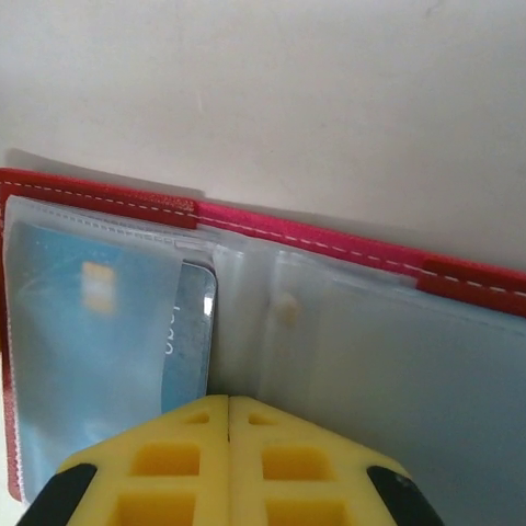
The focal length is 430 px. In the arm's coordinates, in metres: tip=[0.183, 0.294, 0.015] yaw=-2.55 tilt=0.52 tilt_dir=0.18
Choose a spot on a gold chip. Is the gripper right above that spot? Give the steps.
Gold chip: pixel (99, 287)
Going straight down, the gripper lands at: (236, 411)
Error right in the image: about -0.032 m
Error up in the image: about 0.026 m
Image right, in the arm's axes = (cos(yaw), sin(yaw)) = (cos(-2.55), sin(-2.55)) = (-0.830, -0.558)
Image up, in the arm's axes = (-sin(yaw), cos(yaw)) = (0.558, -0.830)
Move = error right * image right + error up * image up = -0.032 * (-0.830, -0.558) + 0.026 * (0.558, -0.830) = (0.041, -0.004) m
New position = tip + move = (0.183, 0.294) + (0.041, -0.004) = (0.224, 0.290) m
Distance to move = sqrt(0.041^2 + (-0.004)^2) = 0.041 m
Lined up (within 0.02 m)? 0.041 >= 0.02, so no
